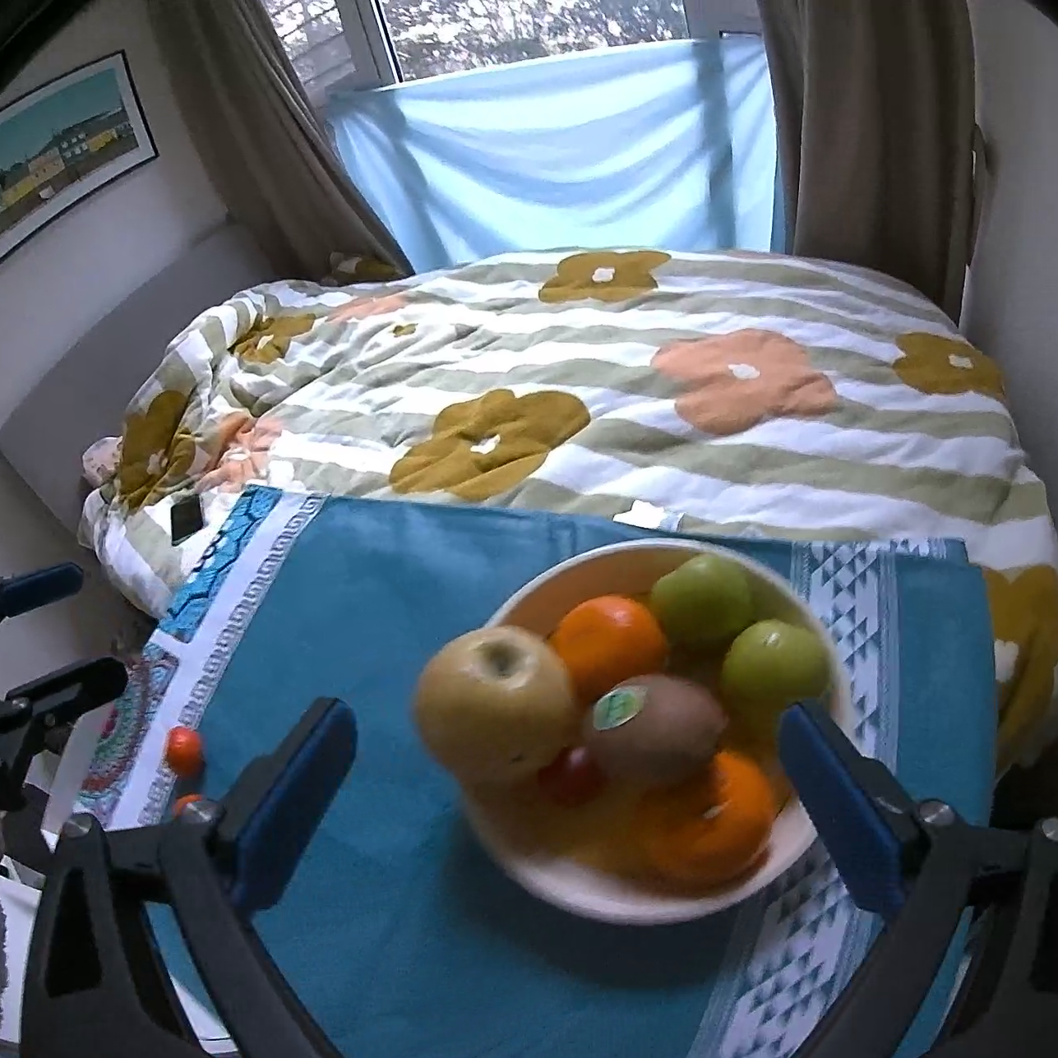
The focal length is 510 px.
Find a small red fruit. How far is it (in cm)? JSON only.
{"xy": [570, 777], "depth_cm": 22.2}
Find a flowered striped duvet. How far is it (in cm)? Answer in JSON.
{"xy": [644, 386], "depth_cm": 72.3}
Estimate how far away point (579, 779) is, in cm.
22.2
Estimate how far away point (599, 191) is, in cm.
115.3
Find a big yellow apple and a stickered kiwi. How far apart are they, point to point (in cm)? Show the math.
Big yellow apple: at (496, 707), depth: about 19.2 cm
Stickered kiwi: at (656, 727), depth: about 18.5 cm
Gap in the image plane: about 6.3 cm
Depth gap = 19.2 - 18.5 = 0.7 cm
Distance = sqrt(gap in the image plane^2 + depth gap^2) = sqrt(6.3^2 + 0.7^2) = 6.3 cm
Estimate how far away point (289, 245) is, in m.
1.320
